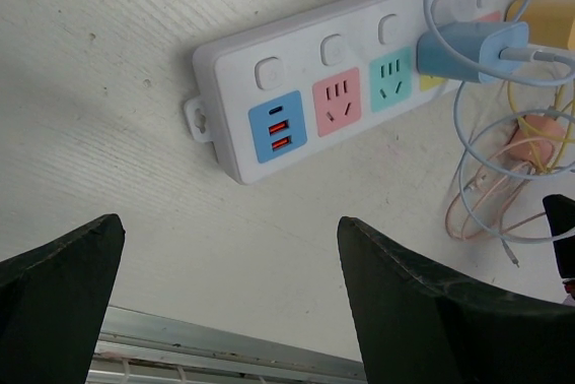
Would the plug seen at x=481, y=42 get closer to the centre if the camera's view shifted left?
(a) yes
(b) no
b

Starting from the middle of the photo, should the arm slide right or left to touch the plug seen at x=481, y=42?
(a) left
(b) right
b

